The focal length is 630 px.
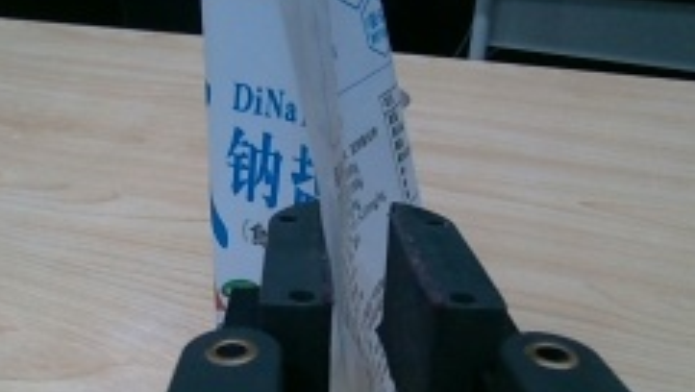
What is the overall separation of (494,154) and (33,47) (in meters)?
0.386

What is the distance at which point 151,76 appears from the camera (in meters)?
0.444

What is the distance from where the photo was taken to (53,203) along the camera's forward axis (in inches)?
12.02

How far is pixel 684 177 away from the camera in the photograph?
0.321 meters

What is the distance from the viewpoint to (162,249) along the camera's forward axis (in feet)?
0.896

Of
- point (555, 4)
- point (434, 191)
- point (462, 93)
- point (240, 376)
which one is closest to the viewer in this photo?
point (240, 376)

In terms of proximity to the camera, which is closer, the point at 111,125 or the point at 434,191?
the point at 434,191

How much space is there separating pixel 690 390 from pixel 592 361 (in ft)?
0.542

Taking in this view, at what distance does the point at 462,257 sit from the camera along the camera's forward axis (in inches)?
3.50

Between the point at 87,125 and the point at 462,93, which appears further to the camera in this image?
the point at 462,93

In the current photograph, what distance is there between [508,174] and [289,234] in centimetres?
25.0

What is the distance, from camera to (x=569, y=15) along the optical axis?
150.4 cm

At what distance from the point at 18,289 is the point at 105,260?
1.44 inches

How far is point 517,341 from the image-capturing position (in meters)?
0.075

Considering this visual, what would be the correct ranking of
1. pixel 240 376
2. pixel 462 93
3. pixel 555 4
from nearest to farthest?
pixel 240 376, pixel 462 93, pixel 555 4

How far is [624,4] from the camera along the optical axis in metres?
1.452

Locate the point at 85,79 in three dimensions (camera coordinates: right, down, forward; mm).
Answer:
(-189, -84, 443)

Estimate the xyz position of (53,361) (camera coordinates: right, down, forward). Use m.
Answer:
(-0.107, 0.060, 0.217)

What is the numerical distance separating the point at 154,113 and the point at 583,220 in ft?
0.846

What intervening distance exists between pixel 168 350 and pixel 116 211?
103 mm

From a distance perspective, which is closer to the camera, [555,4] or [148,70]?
[148,70]

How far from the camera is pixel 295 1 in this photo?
0.096 meters

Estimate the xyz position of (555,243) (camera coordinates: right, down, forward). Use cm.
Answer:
(8.9, 2.1, 27.6)
